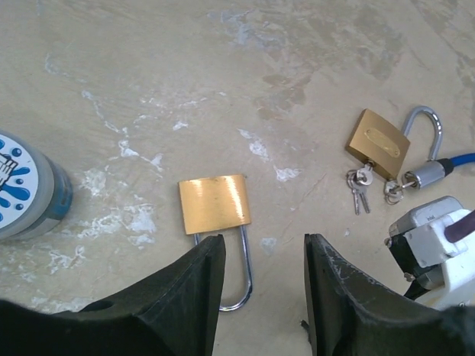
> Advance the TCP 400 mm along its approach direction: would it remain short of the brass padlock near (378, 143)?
No.
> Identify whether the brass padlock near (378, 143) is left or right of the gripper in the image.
Right.
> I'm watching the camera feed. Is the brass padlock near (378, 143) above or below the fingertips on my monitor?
Above.
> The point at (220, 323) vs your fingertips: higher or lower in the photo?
Lower.
